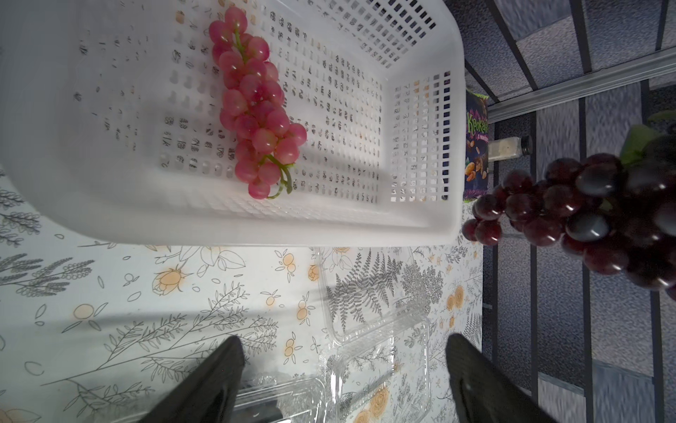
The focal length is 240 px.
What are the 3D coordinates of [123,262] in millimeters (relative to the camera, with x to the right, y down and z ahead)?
(-159, 36, 172)

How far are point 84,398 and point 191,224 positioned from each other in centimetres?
15.8

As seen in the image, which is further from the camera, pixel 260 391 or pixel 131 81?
pixel 260 391

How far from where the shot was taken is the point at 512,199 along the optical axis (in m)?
0.168

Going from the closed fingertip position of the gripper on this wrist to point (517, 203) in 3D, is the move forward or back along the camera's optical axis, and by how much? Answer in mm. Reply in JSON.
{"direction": "forward", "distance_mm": 69}

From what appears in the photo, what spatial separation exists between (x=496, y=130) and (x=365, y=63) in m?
0.546

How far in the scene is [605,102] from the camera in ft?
1.727

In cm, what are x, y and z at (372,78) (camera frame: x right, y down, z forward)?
(4.5, -17.9, 34.5)

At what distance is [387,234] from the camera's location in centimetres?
20.3

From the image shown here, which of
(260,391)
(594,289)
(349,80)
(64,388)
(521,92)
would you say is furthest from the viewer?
(521,92)

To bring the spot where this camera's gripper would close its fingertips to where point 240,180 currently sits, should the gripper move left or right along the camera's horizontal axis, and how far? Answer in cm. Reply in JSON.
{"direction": "left", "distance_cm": 8.5}

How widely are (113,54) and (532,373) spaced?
0.882m

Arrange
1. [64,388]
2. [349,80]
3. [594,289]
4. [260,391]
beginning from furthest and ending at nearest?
[594,289]
[349,80]
[260,391]
[64,388]

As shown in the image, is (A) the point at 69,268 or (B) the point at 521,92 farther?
(B) the point at 521,92

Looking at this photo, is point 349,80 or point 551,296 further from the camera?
point 551,296

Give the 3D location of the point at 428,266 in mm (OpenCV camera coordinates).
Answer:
(163, 98, 445)

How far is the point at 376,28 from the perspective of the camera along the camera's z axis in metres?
0.291

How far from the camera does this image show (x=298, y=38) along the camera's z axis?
0.265 metres

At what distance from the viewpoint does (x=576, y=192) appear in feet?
0.474

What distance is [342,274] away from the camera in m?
0.308

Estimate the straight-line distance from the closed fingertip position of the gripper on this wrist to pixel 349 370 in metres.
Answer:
0.261

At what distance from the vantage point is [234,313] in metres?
0.221

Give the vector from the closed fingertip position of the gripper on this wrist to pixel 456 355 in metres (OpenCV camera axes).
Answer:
(0.038, -0.005, -0.016)

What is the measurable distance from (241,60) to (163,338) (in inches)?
8.50

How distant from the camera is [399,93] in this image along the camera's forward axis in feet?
1.154

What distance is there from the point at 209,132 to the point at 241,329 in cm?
17.0

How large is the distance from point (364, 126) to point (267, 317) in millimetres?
252
